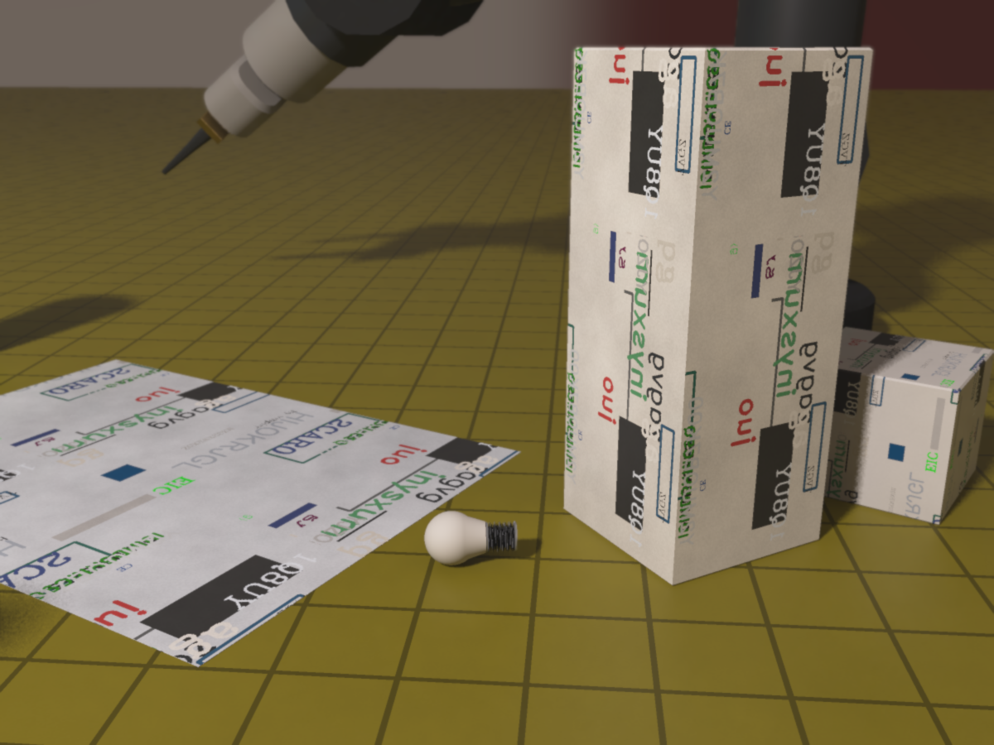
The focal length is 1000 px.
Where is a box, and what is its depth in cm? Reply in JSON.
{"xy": [707, 295], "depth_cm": 34.1}
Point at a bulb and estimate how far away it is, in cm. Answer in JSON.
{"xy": [466, 537], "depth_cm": 37.8}
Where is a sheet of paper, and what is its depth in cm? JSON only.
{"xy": [202, 499], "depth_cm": 44.2}
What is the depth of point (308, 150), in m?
1.930
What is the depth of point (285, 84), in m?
0.708
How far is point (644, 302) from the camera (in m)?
0.359
